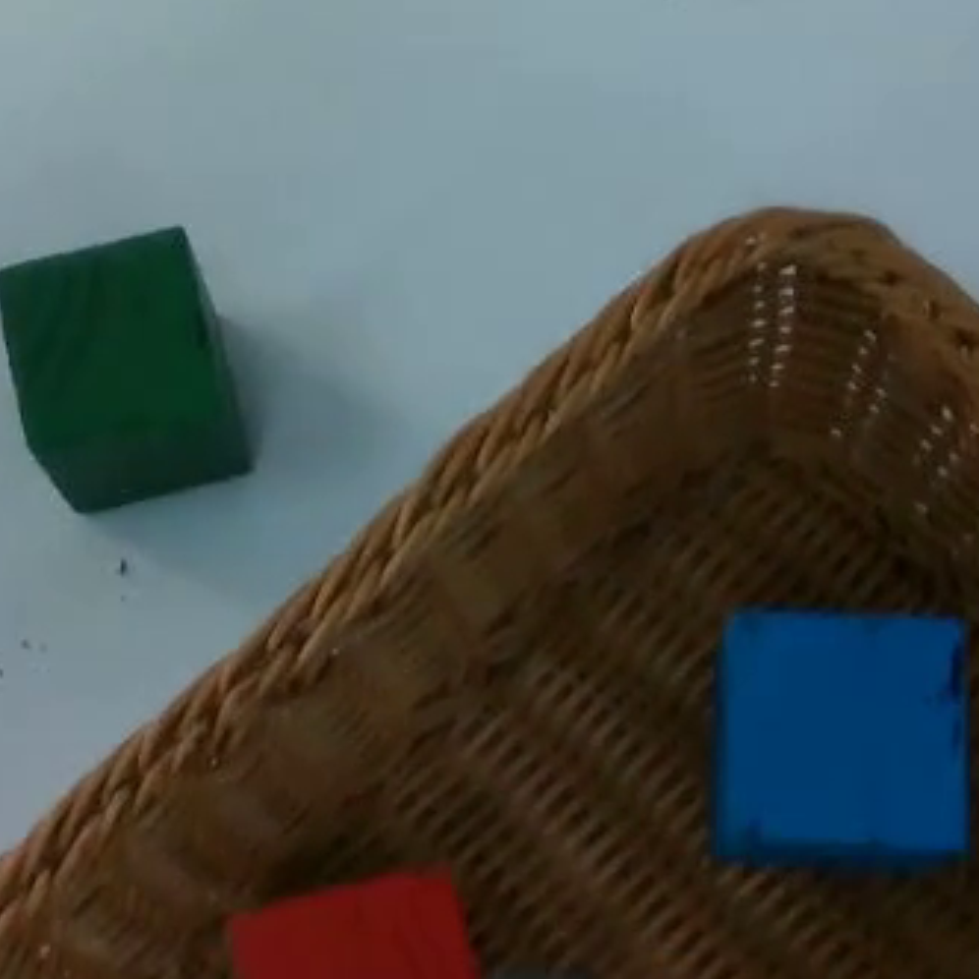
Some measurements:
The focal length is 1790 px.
The green cube seen at (113, 334) stays where it is. Does the blue cube seen at (838, 759) need to move up or down in the image to get there?
(A) down
(B) up
=> B
I need the green cube seen at (113, 334) at the blue cube seen at (838, 759). Do I move it left or right in the picture?
(A) right
(B) left
=> A
Looking at the gripper camera image, is the blue cube seen at (838, 759) narrower than 4 in?
(A) Yes
(B) No
=> A
Is the green cube seen at (113, 334) less than 5 in wide?
(A) Yes
(B) No
=> A
